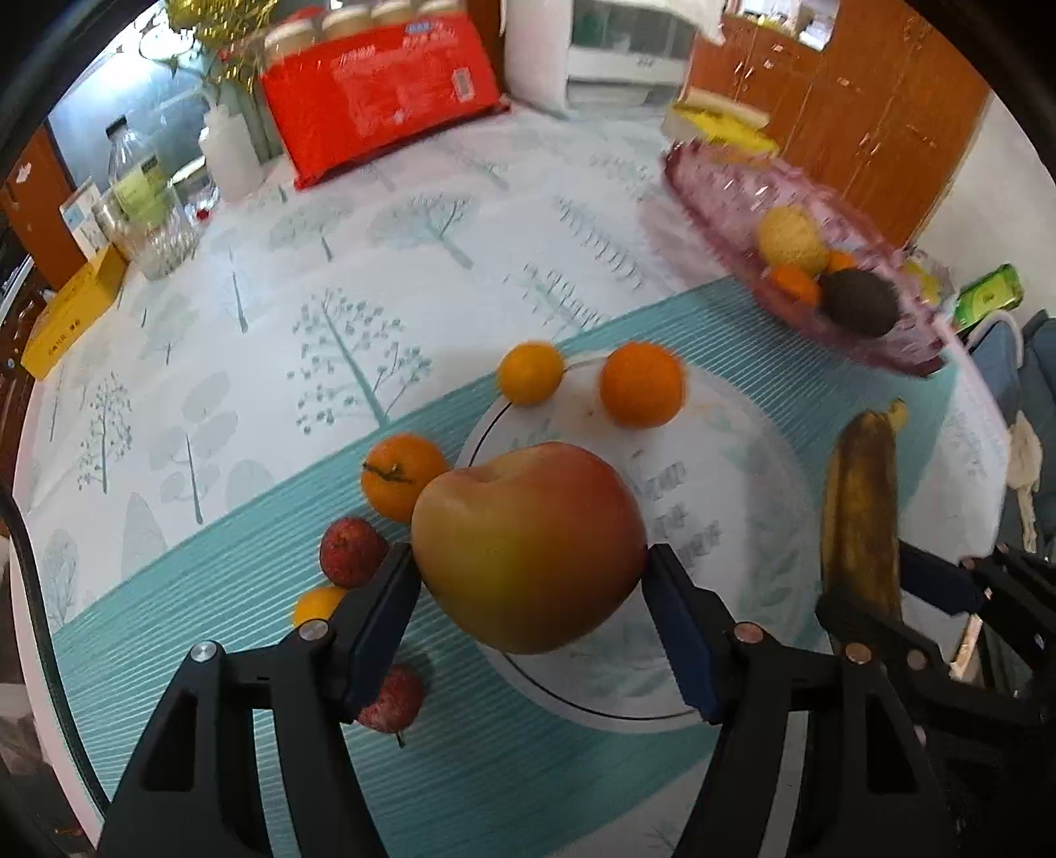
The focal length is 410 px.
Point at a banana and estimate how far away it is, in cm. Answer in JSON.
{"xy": [859, 507], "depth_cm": 10.5}
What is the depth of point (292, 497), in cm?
18.4
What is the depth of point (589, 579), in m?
0.093
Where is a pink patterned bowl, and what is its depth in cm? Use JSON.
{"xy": [727, 189], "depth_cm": 28.3}
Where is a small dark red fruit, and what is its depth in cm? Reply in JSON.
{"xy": [354, 549], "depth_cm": 15.1}
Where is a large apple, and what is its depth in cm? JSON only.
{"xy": [529, 543], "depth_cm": 9.0}
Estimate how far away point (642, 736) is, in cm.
14.4
